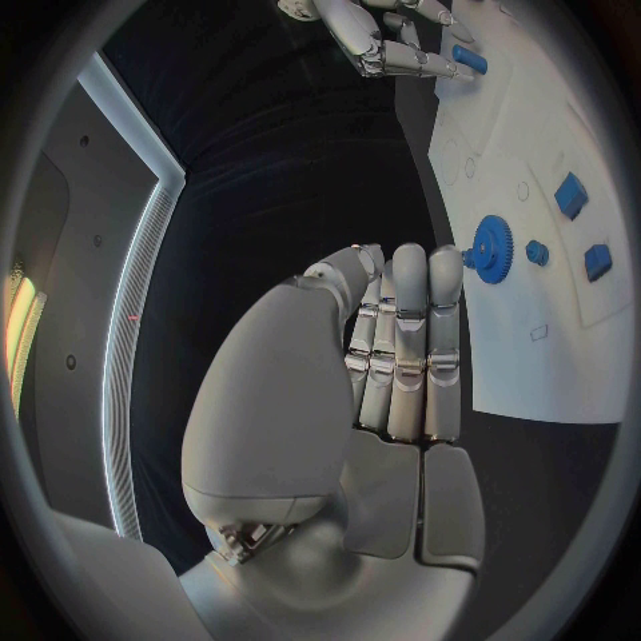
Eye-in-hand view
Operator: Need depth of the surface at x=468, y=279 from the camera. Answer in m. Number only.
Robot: 0.210
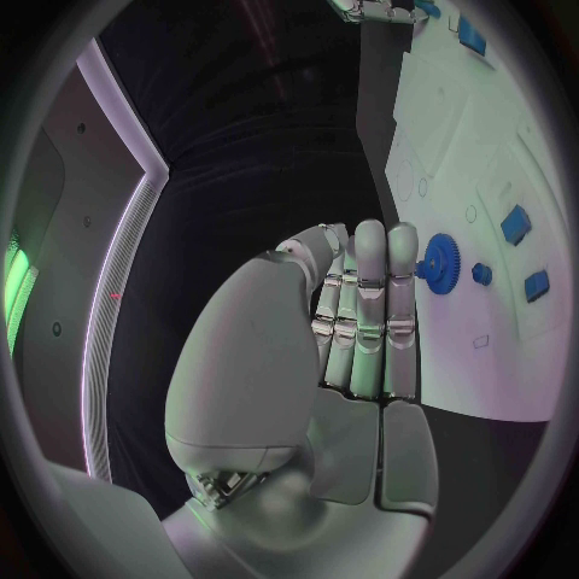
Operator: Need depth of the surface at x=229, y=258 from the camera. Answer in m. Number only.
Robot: 0.824
